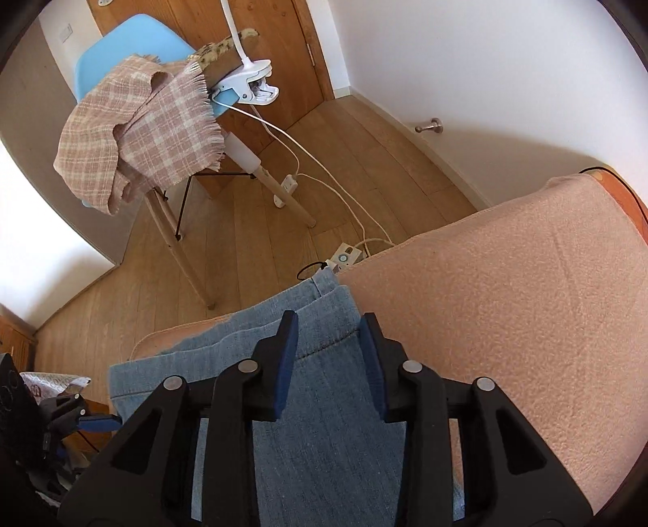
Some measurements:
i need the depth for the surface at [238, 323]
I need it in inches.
Depth: 6.3 in.
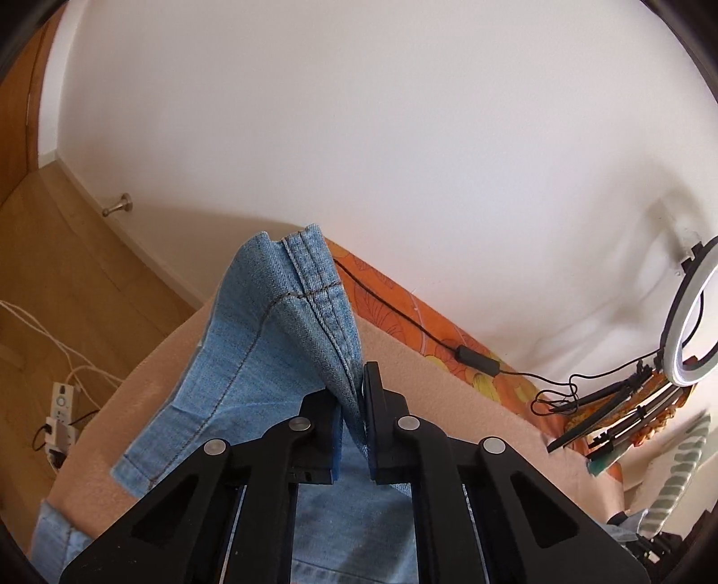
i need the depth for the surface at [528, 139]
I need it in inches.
Depth: 9.5 in.
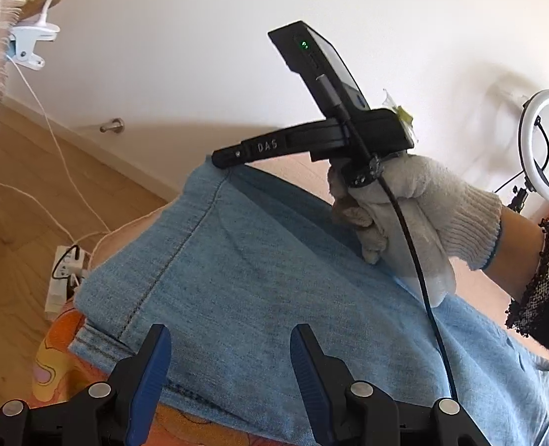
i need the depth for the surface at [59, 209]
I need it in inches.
Depth: 24.6 in.
